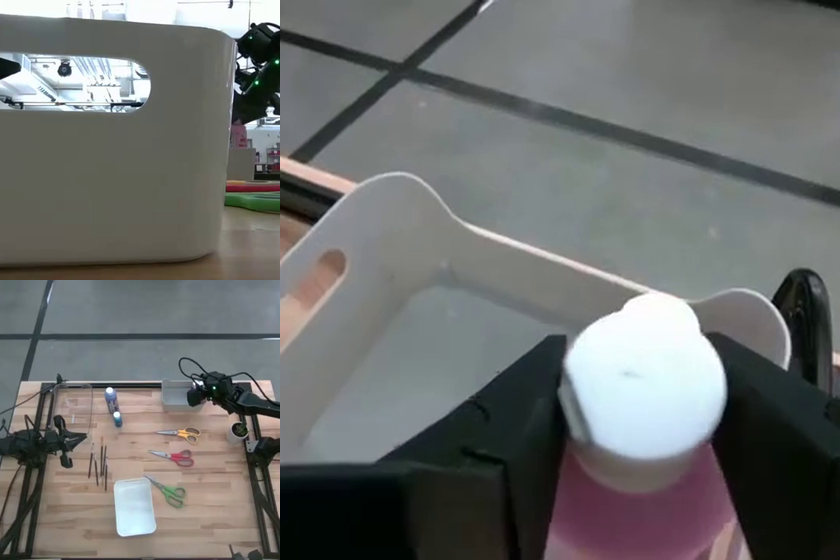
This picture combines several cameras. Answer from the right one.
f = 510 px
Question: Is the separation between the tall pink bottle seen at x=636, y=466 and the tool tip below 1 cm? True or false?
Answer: False

